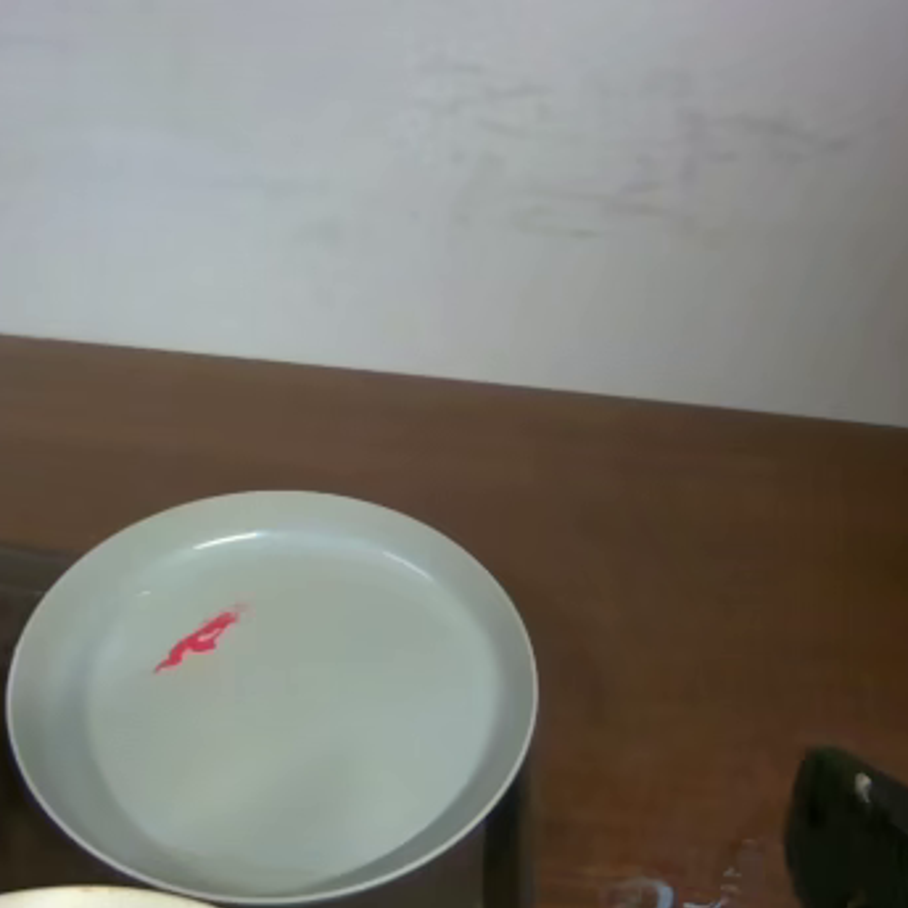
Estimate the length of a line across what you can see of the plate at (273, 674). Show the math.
Real size: about 18.6 cm
Edges: (9, 698), (534, 698)
Apparent size = 534 - 9 = 525 px
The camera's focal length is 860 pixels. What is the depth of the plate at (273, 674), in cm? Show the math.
Depth = focal length * real size / apparent size = 860 * 18.6 / 525 = 30.5 cm
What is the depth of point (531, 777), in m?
0.31
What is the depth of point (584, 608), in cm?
40.2
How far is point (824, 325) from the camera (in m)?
0.59
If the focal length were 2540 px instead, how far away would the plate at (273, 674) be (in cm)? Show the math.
Depth = focal length * real size / apparent size = 2540 * 18.6 / 525 = 90.0 cm
